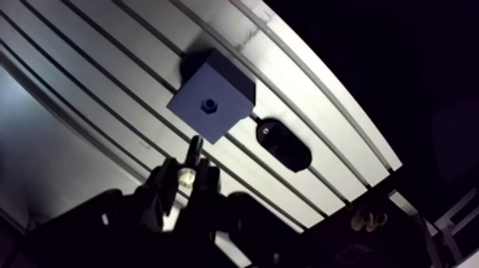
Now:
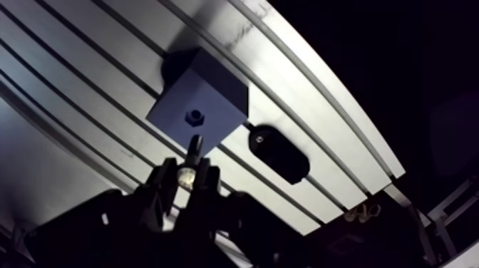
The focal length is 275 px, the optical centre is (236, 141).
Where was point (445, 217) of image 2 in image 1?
[452, 226]
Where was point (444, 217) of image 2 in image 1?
[451, 226]
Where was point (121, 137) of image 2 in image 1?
[140, 130]
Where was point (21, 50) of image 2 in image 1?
[50, 48]
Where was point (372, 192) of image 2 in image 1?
[372, 185]
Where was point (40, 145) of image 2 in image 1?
[62, 138]
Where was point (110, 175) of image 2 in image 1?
[127, 167]
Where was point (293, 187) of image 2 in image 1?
[297, 179]
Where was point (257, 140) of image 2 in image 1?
[264, 131]
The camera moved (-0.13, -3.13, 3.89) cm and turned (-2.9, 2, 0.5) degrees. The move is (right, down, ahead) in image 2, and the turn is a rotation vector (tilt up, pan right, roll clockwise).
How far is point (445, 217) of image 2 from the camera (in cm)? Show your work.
Same point in image 1: (452, 226)
Lens distortion: too large to triangulate
Depth by eye: about 192.6 cm
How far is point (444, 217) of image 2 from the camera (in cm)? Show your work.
Same point in image 1: (451, 226)
Lens distortion: too large to triangulate
Depth by eye: about 192.2 cm
